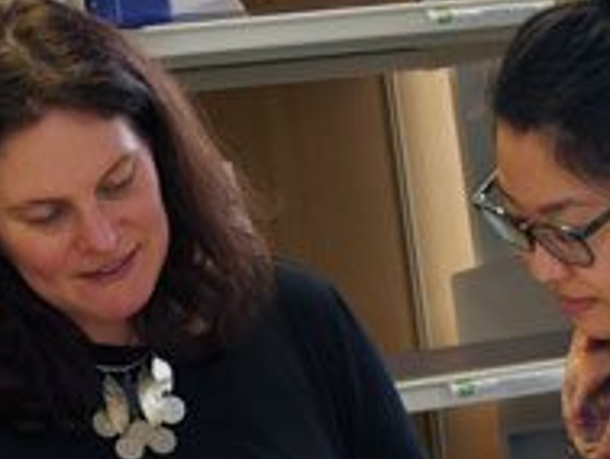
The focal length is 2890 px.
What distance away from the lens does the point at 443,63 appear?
3667mm

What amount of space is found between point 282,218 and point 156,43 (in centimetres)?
67

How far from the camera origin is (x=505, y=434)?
12.2 feet

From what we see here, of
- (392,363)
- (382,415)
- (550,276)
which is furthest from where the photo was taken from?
(392,363)

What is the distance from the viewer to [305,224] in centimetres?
378

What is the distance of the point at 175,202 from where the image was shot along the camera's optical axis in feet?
8.68

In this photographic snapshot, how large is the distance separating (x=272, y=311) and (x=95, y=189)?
0.27 metres

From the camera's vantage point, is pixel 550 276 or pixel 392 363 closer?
pixel 550 276

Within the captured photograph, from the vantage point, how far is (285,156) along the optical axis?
3.69m

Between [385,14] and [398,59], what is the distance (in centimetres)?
34

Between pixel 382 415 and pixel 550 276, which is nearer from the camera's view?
pixel 550 276

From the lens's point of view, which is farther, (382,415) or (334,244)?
(334,244)

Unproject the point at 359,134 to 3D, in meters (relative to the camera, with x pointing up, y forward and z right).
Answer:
(0.12, 3.78, 0.07)

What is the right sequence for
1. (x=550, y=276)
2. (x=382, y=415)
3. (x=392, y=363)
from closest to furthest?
(x=550, y=276), (x=382, y=415), (x=392, y=363)

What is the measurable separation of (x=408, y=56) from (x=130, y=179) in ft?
3.69

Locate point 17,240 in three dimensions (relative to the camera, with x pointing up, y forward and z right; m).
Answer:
(-0.01, 2.52, -0.25)

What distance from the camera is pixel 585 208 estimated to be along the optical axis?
2219mm

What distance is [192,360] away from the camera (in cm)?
261

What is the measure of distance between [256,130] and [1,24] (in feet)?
3.62

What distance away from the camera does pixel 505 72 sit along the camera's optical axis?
2.28 meters

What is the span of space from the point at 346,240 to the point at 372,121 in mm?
160

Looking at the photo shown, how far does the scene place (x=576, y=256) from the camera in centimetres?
223

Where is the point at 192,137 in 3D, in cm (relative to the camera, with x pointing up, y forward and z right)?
(8, 264, -10)
